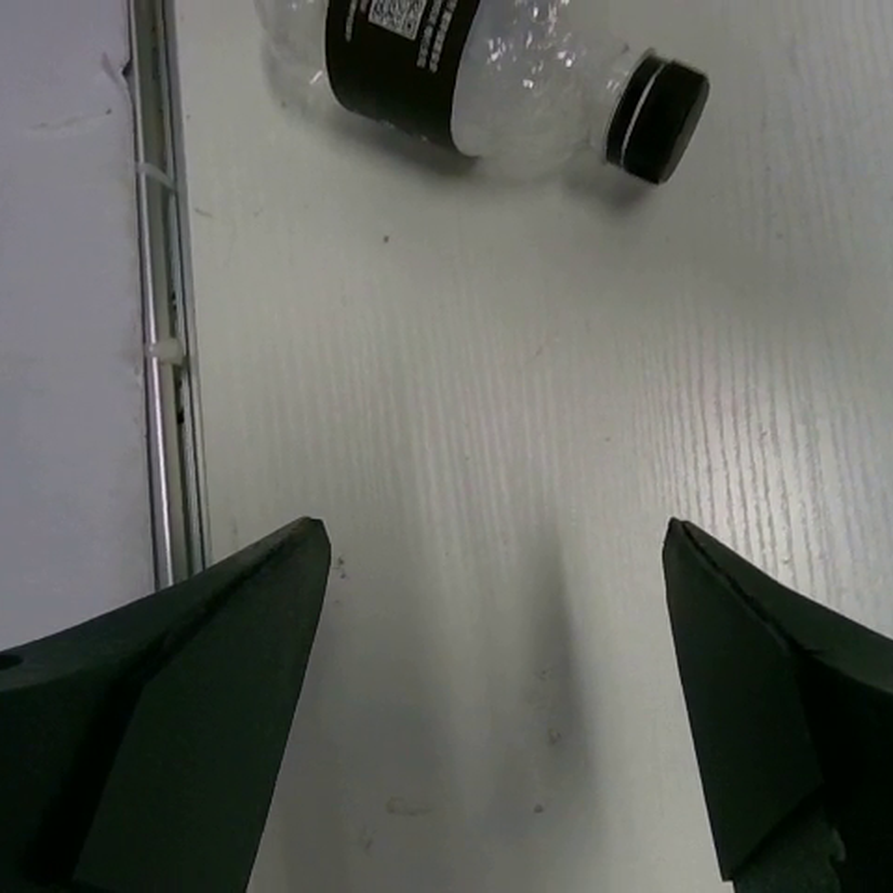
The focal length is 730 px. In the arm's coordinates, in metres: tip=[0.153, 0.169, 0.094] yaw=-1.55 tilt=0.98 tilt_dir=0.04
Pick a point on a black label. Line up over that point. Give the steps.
Black label: pixel (395, 51)
Going straight down, the gripper lands at: (514, 533)
Error right in the image ≈ -0.030 m
Error up in the image ≈ 0.131 m
Image right, in the arm's axes = (cos(yaw), sin(yaw)) = (cos(-1.55), sin(-1.55)) = (0.021, -1.000)
Image up, in the arm's axes = (-sin(yaw), cos(yaw)) = (1.000, 0.021)
Move = error right * image right + error up * image up = -0.030 * (0.021, -1.000) + 0.131 * (1.000, 0.021) = (0.130, 0.033) m
Goal = tip + move = (0.153, 0.169) + (0.130, 0.033) = (0.283, 0.202) m
Length of the move = sqrt(0.130^2 + 0.033^2) = 0.134 m
Lined up to begin with (within 0.02 m)? 0.134 >= 0.02, so no
